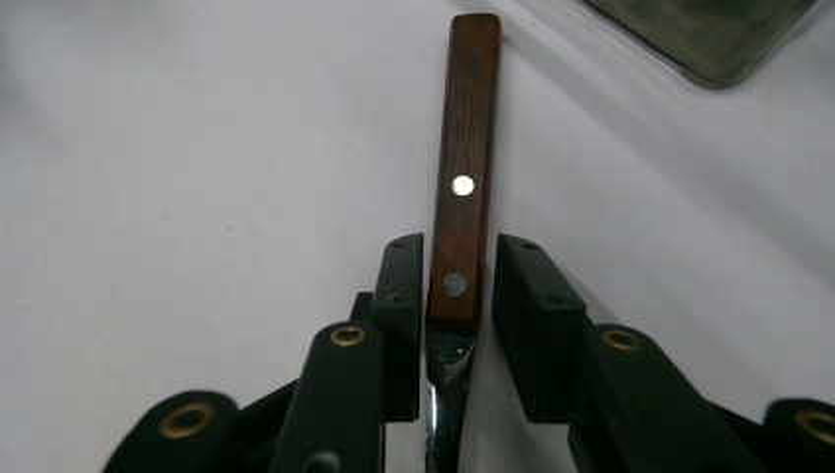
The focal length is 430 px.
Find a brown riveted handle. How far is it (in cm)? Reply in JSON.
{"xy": [453, 310], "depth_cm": 8.5}
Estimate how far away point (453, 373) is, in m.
0.09
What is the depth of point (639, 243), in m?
0.11
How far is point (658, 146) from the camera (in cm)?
12.1
